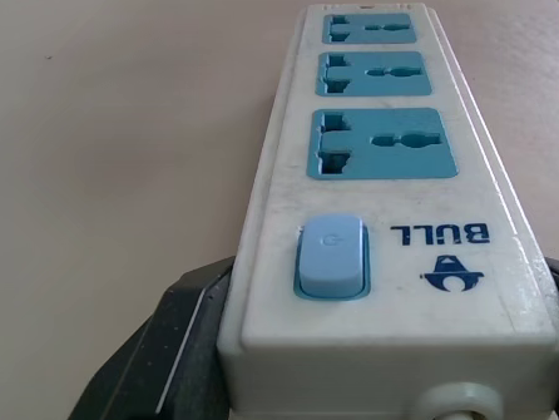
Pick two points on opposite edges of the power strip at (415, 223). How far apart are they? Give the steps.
Real size ~ 5.9 cm
Edge pixels: (232, 277), (514, 195)
Size in pixels = sqrt((514 - 232)**2 + (277 - 195)**2) = 294 px
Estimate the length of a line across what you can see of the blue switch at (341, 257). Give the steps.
Real size ~ 1.1 cm
Edge pixels: (298, 257), (366, 257)
Size in pixels = 366 - 298 = 68 px
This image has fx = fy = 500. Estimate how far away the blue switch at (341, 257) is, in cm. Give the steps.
Depth = focal length * real size / size in pixels = 500 * 1.1 / 68 = 8.1 cm
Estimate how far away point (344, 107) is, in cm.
13.3
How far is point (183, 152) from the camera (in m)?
0.18
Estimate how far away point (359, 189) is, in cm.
10.3
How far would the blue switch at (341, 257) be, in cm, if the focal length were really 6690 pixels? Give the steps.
Depth = focal length * real size / size in pixels = 6690 * 1.1 / 68 = 108.2 cm
